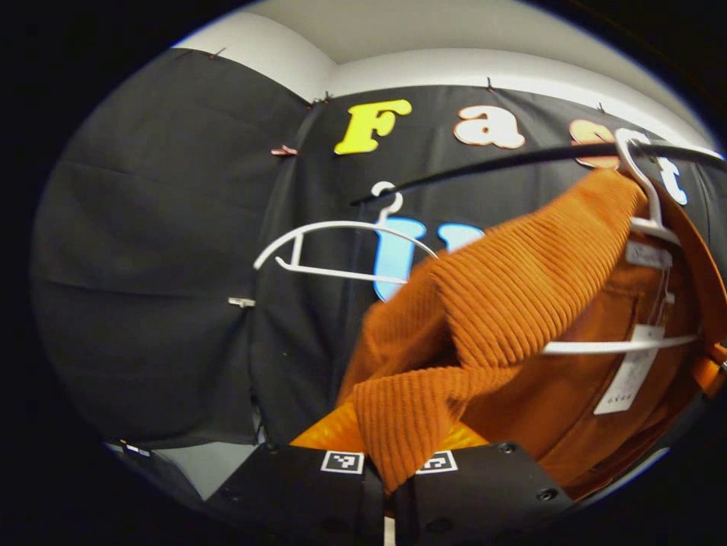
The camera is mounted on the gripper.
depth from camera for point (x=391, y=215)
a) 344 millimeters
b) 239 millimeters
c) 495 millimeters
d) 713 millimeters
d

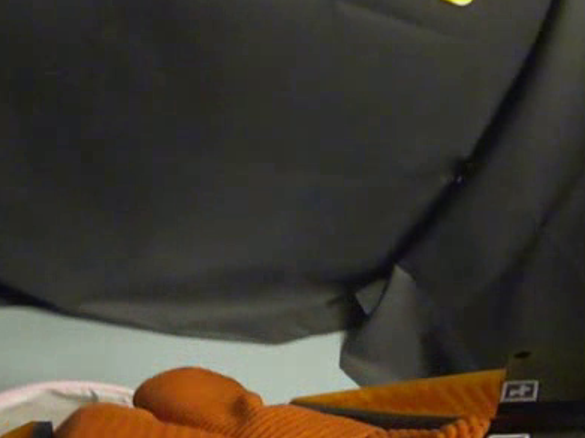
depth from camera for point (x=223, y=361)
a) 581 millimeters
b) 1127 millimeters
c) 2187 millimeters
b

